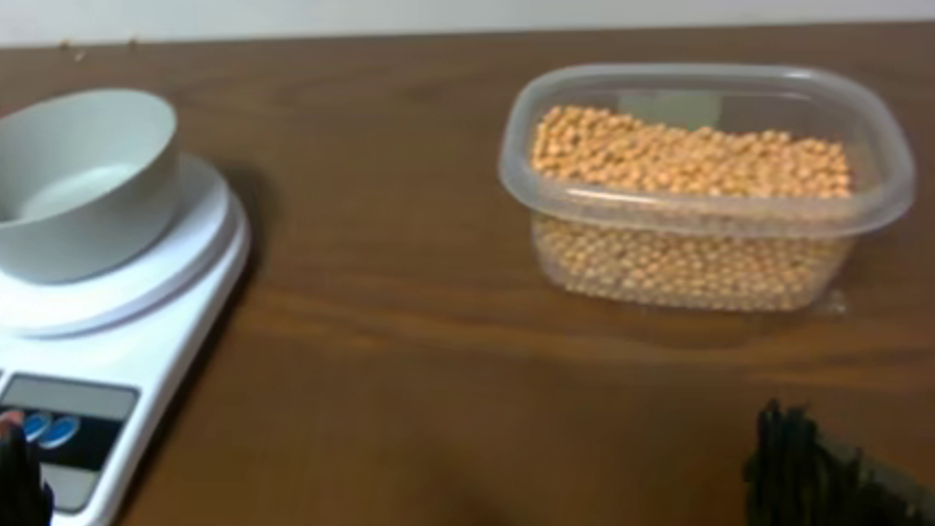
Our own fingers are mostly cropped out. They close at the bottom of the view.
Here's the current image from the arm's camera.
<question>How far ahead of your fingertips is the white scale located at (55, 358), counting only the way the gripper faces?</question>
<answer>~20.0 centimetres.</answer>
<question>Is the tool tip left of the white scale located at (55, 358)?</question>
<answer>Nope.</answer>
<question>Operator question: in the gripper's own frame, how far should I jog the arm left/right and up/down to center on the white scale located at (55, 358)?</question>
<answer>Left 15.1 centimetres / down 11.2 centimetres.</answer>
